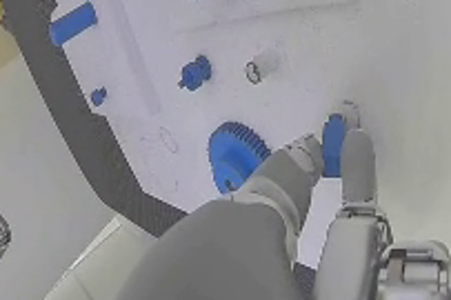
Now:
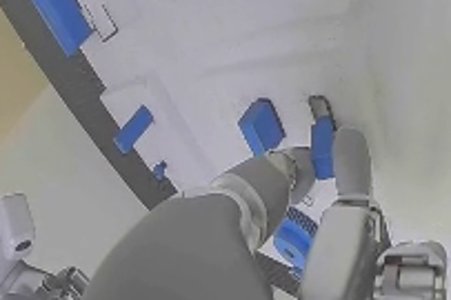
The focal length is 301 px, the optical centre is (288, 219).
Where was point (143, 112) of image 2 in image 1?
[86, 9]
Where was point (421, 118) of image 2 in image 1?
out of view
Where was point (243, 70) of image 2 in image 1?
out of view
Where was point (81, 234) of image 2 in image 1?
[28, 221]
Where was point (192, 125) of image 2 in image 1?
[135, 23]
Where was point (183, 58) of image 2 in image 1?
out of view
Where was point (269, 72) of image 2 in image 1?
out of view
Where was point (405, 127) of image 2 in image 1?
out of view
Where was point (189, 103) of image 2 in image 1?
out of view
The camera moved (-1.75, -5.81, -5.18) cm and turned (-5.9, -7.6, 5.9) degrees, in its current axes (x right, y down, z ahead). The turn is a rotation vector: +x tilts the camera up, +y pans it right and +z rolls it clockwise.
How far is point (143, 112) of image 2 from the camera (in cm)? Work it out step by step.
In image 1: (86, 9)
Lens distortion: too large to triangulate
Estimated depth ≈ 23.6 cm
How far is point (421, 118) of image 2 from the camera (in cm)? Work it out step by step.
In image 1: out of view, so can't triangulate
Estimated depth ≈ 11.3 cm
